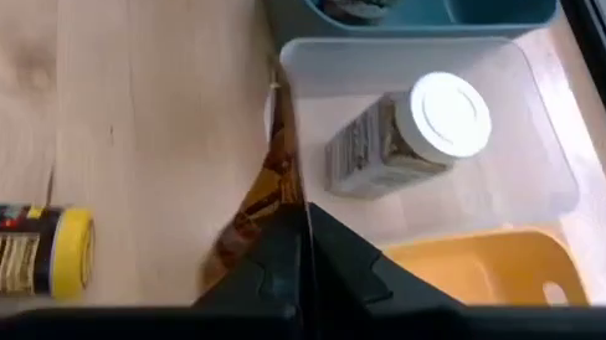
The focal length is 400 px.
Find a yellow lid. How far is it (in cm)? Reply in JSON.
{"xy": [71, 262], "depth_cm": 19.6}
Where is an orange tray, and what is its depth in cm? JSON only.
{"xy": [498, 267], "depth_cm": 28.6}
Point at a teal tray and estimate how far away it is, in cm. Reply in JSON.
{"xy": [460, 1], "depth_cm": 36.2}
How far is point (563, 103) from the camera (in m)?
0.372
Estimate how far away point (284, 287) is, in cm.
6.3
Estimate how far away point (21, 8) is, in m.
0.283
